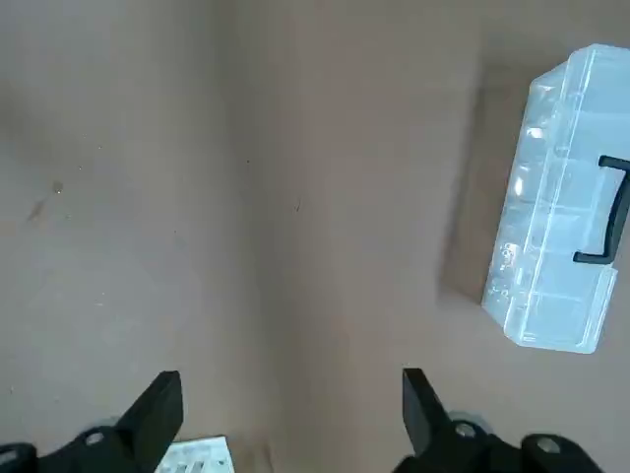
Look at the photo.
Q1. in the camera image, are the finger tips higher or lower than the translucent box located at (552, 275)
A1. lower

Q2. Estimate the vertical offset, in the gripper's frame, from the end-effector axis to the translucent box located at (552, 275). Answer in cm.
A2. 2.9 cm down

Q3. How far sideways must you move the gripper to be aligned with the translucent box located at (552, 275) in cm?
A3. 30.4 cm right

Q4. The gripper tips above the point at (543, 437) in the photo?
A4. yep

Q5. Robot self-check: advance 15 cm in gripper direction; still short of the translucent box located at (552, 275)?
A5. yep

